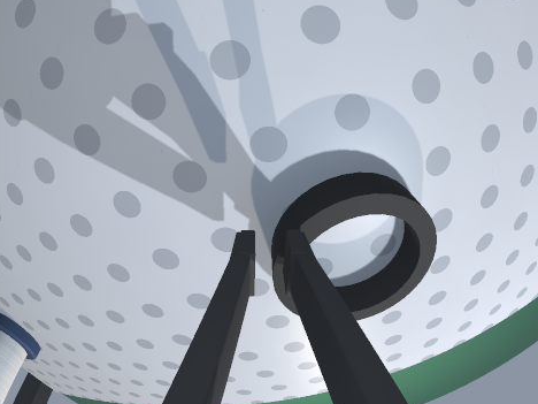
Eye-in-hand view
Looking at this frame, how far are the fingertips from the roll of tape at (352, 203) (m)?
0.046 m

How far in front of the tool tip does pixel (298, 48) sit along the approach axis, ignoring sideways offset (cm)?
2.5 cm

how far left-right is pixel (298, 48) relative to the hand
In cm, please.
right 1.2 cm

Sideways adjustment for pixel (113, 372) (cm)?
left 18.3 cm

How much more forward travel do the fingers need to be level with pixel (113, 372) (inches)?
1.6 in

